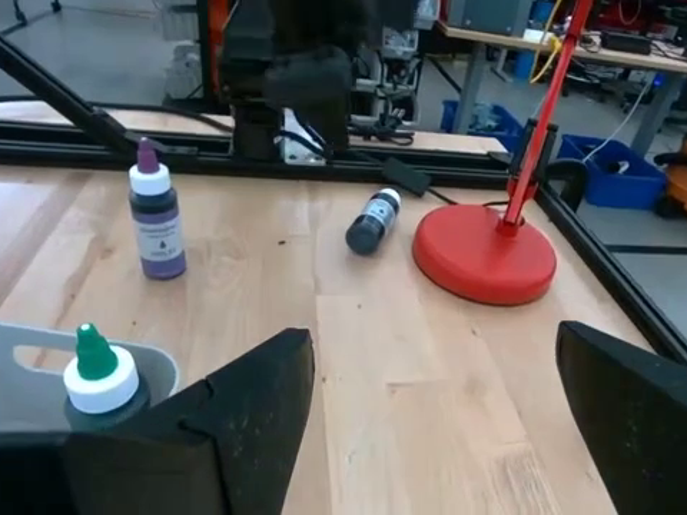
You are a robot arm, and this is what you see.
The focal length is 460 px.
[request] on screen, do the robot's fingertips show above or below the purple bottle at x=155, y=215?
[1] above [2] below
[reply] [2]
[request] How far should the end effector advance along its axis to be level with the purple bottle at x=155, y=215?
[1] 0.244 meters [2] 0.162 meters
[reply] [1]
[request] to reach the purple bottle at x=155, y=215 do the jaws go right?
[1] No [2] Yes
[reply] [1]
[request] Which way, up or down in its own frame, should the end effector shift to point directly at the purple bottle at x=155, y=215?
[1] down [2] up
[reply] [1]
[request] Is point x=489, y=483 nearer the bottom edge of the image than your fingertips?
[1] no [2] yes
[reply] [2]
